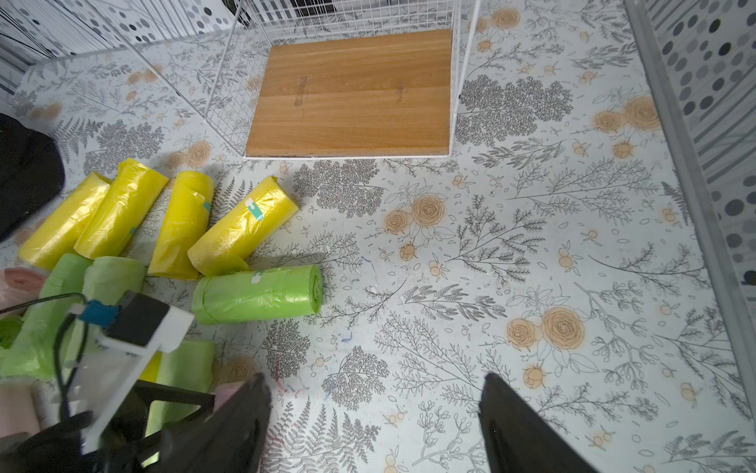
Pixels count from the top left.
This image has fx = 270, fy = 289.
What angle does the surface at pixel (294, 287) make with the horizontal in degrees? 3°
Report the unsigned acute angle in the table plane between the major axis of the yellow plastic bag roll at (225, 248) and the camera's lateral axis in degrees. 44°
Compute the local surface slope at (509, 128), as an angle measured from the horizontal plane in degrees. 0°
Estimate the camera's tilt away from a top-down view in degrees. 19°
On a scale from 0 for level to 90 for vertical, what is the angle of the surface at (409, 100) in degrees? 1°
